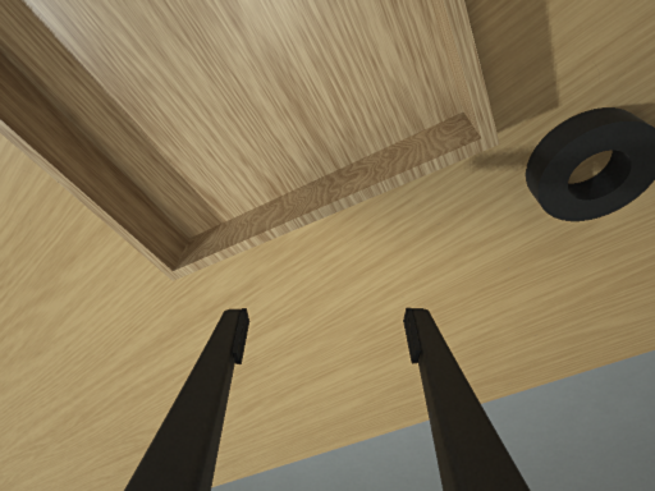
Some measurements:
Operator: How far away does the tray at column 237, row 110 sit from the point where this was shot (millimetres)? Number only.
Robot: 202
Operator: How far away does pixel column 544, row 345 sit from the point where this was shot (millimetres)? Number only.
Robot: 345
Operator: How far away does pixel column 420, row 256 sit from the point where this was shot (millimetres)? Number only.
Robot: 274
Operator: How far away does pixel column 63, row 418 sit from the point where this was shot (millimetres)? Number only.
Robot: 489
Operator: How far away does pixel column 42, row 261 sit from the point where this was shot (millimetres)? Number only.
Robot: 290
Operator: How far away does pixel column 198, row 187 sit from the point where this was shot (millimetres)? Number only.
Robot: 236
Operator: What's the depth of pixel column 486, row 194 in this frame (millimetres)? Number only.
Robot: 237
